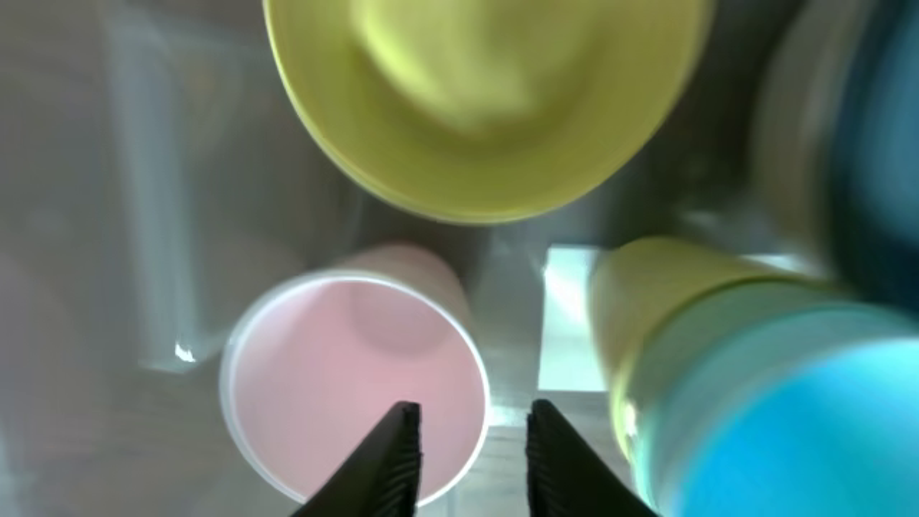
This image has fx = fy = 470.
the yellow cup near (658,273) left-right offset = right: 6.6 centimetres
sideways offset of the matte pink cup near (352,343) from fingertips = left: 5.0 centimetres
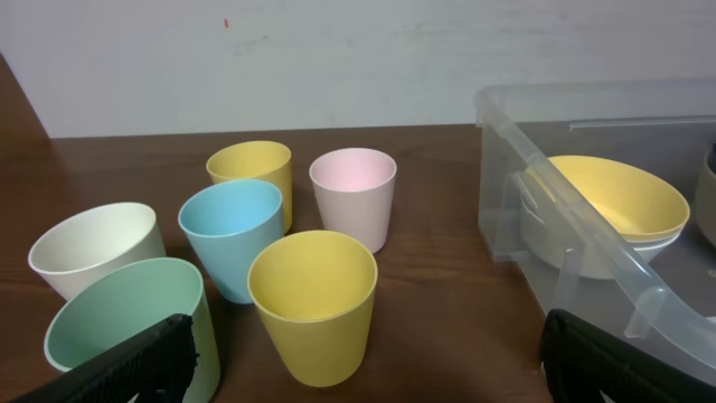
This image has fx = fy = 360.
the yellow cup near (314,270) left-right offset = left: 3.1 centimetres
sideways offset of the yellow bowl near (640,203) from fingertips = right: 24.4 centimetres
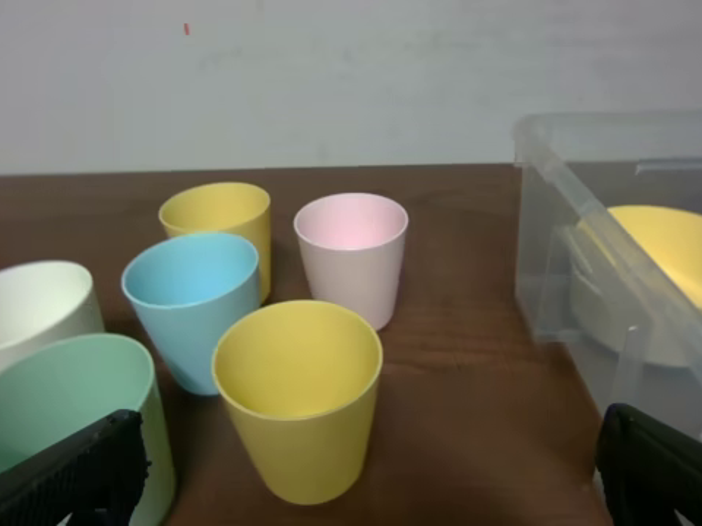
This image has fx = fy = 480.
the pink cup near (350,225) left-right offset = left: 0.8 centimetres
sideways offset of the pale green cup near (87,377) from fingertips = left: 13.6 centimetres
